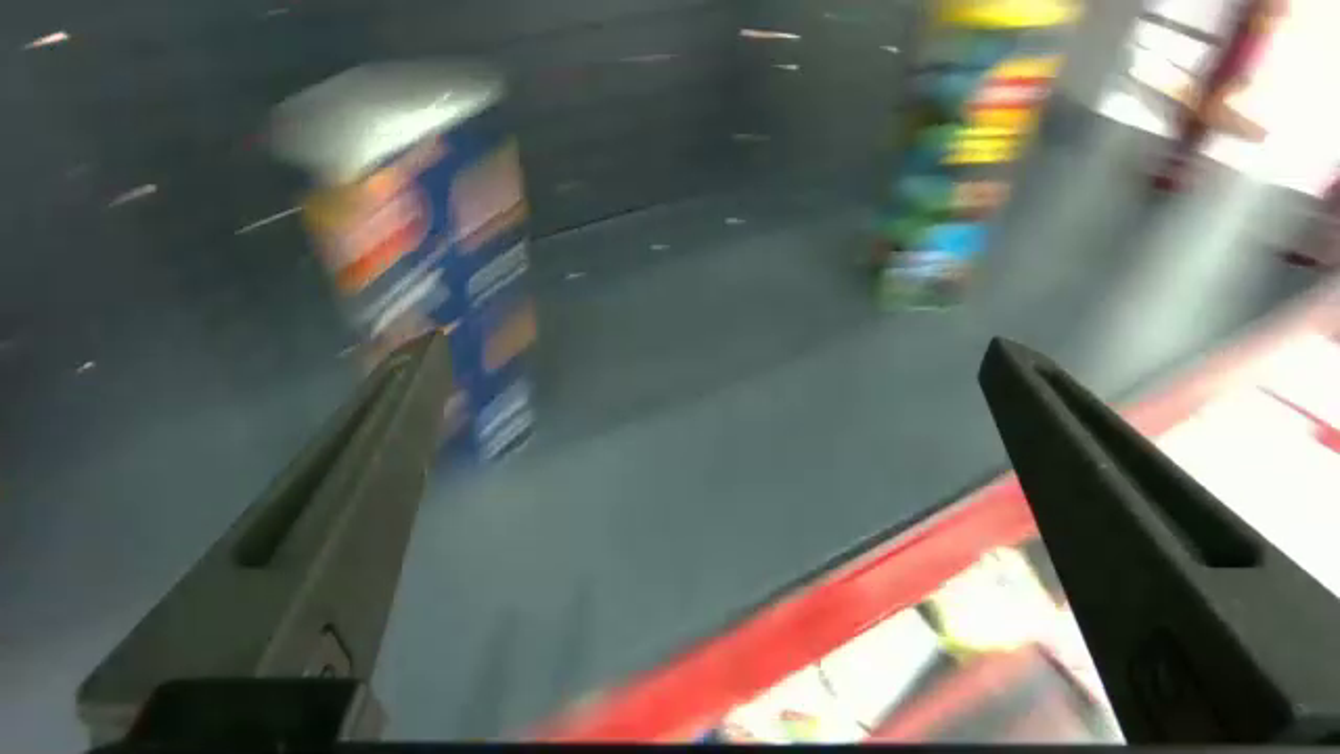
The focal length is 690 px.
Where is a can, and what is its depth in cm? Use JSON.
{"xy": [398, 139], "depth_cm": 27.1}
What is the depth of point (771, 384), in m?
0.447
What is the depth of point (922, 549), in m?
0.363
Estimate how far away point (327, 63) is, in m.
0.364
